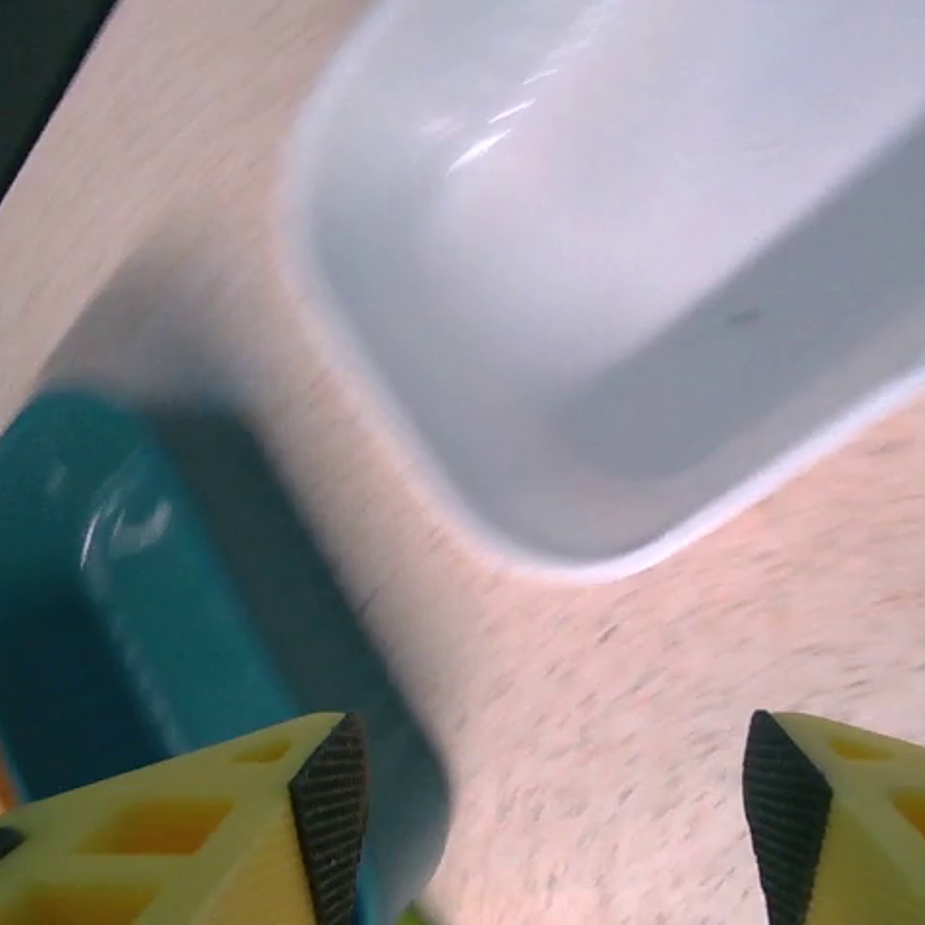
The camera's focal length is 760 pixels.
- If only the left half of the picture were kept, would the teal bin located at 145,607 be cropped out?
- no
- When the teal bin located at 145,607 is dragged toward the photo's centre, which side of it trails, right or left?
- left
